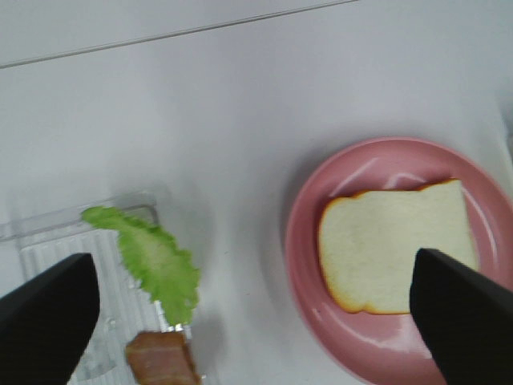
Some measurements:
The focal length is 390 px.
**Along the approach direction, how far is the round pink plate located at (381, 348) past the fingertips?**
6.3 inches

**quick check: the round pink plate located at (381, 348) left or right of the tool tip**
right

